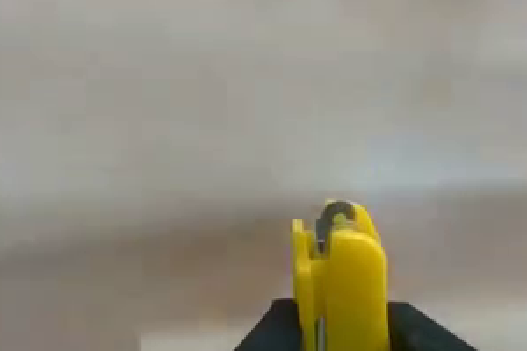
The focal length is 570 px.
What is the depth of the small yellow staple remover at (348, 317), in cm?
9.1
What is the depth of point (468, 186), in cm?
20.5
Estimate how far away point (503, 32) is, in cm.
19.9
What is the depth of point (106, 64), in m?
0.17
